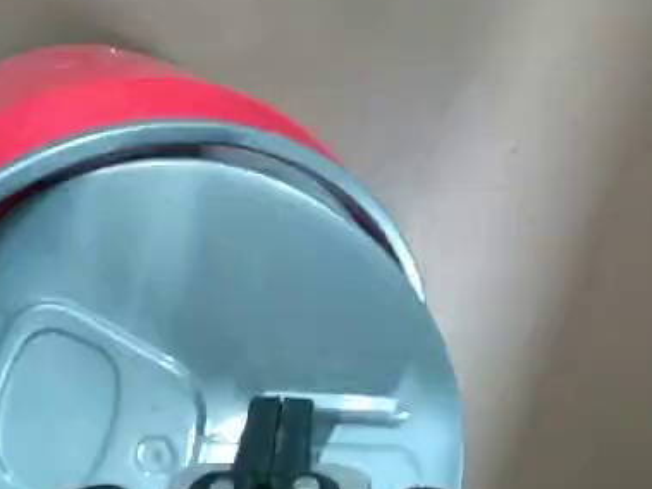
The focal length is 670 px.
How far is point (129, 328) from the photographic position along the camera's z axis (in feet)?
0.530

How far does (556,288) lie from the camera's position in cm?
53.6

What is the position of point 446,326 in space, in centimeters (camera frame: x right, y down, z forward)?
(8.9, 6.0, 49.8)

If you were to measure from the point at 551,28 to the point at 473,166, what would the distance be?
4.31 inches

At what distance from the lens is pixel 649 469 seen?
2.183 ft

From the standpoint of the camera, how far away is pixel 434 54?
42.5 centimetres

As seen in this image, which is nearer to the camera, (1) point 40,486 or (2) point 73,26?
(1) point 40,486

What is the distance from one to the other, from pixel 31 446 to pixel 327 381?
7.3 cm

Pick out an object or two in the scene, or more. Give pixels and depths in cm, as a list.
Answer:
- grey lid (171, 278): 16.0 cm

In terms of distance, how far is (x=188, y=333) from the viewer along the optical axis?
0.164 m

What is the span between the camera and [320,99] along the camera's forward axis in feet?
1.318

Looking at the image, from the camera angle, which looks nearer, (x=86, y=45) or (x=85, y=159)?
(x=85, y=159)

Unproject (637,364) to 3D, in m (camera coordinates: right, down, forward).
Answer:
(0.282, 0.108, 0.609)

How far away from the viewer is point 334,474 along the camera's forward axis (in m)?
0.124

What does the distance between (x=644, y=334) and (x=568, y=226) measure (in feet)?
0.512

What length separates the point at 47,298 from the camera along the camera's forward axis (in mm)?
157

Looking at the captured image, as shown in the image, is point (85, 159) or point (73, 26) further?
point (73, 26)

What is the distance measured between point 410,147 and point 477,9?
0.099 meters
